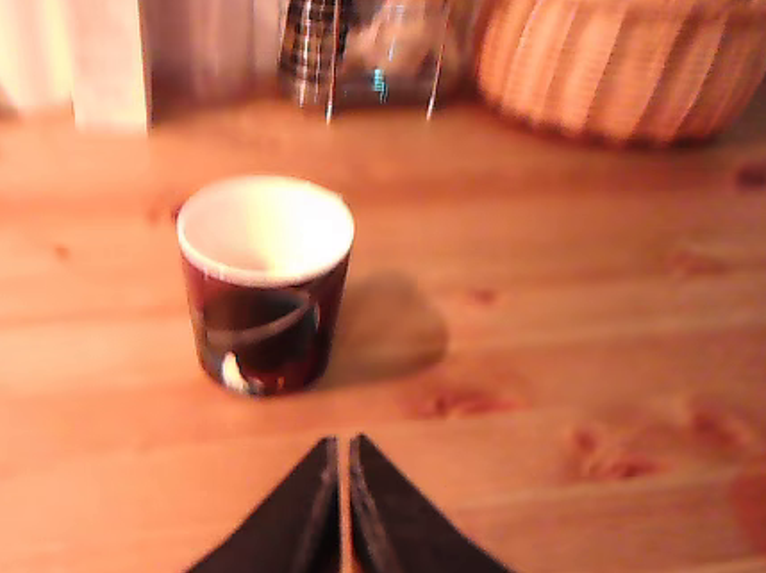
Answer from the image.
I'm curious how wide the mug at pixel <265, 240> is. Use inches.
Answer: Roughly 2.8 in.
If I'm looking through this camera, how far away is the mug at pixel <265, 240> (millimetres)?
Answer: Roughly 416 mm.
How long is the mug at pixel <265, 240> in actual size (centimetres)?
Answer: Roughly 10.9 cm.
